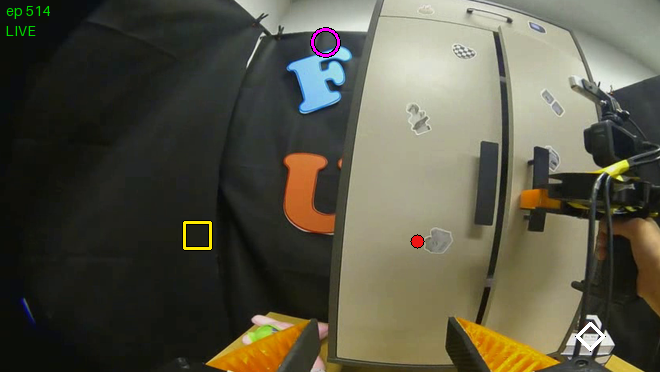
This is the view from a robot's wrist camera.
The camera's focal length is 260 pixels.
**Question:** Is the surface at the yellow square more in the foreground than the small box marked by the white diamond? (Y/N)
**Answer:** N

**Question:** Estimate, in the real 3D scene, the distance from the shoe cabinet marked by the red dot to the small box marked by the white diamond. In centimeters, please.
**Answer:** 58.5

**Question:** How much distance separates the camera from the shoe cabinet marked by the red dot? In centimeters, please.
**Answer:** 35.5

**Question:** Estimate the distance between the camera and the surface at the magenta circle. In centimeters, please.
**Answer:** 91.4

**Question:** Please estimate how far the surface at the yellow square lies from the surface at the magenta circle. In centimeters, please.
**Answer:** 93.1

